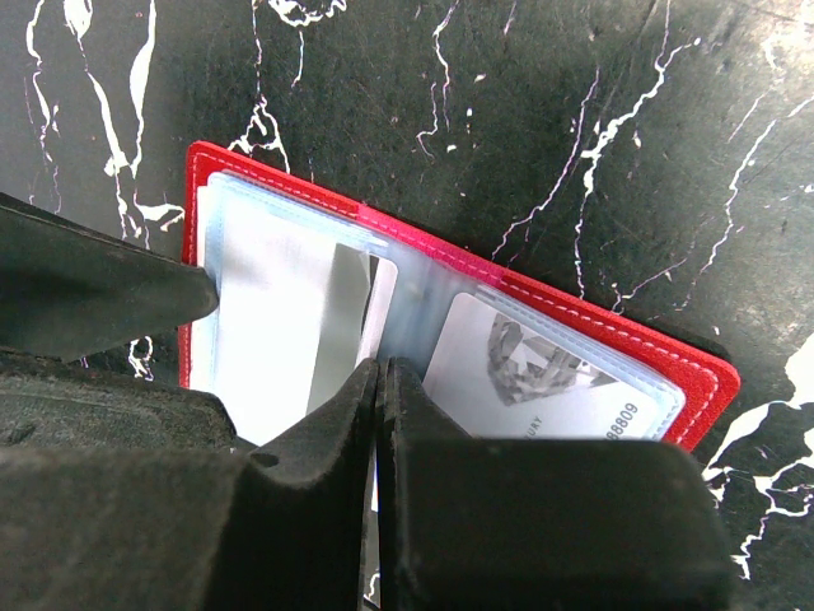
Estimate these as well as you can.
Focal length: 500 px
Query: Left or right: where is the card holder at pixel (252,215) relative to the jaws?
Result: left
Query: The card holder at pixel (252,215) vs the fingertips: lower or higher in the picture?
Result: higher
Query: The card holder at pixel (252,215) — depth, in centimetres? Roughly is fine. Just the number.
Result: 15
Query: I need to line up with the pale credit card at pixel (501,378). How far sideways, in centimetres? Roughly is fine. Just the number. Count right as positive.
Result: +3
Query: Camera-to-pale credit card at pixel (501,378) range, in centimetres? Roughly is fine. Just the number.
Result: 13
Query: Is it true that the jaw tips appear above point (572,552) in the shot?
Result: yes
